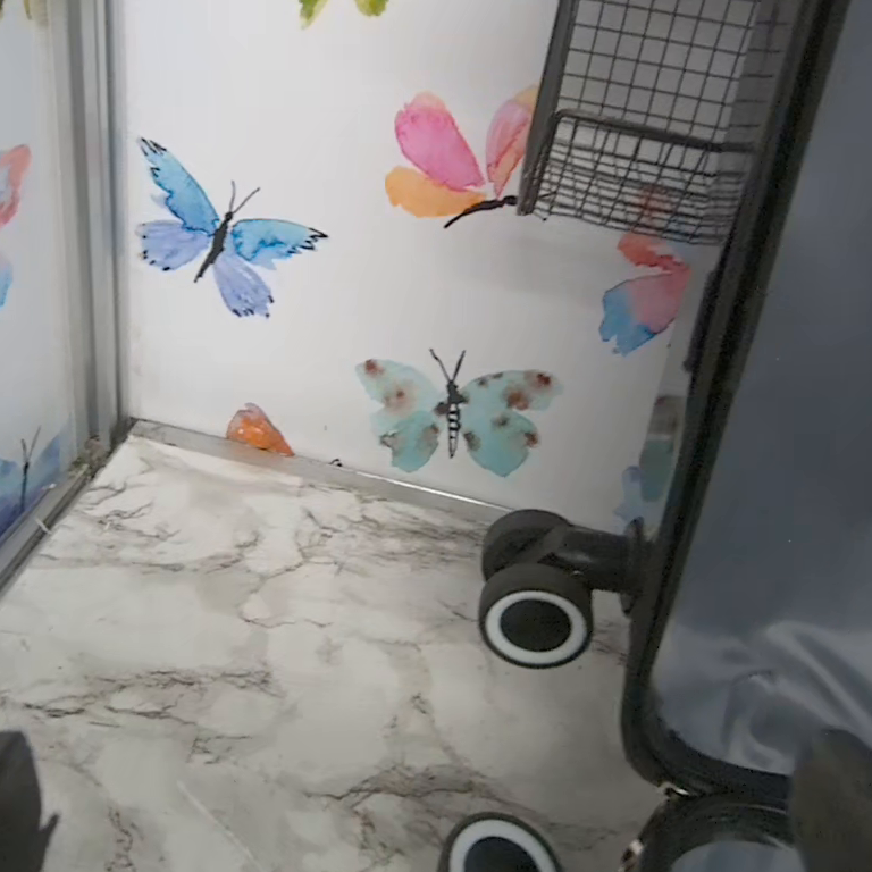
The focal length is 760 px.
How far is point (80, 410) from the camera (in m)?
0.586
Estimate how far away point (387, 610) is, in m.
0.474
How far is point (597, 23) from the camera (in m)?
0.438
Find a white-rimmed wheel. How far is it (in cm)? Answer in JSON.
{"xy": [534, 602], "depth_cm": 35.6}
